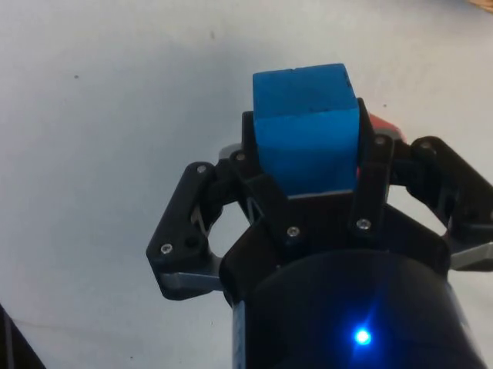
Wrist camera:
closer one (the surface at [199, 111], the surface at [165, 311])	the surface at [199, 111]
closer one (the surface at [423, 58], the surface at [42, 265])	the surface at [423, 58]
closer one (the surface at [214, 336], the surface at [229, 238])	the surface at [229, 238]
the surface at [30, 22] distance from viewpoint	34.5 centimeters
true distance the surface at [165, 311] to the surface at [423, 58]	40.1 centimeters
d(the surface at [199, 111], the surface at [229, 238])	15.4 centimeters
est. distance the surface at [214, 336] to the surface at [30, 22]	43.0 centimeters
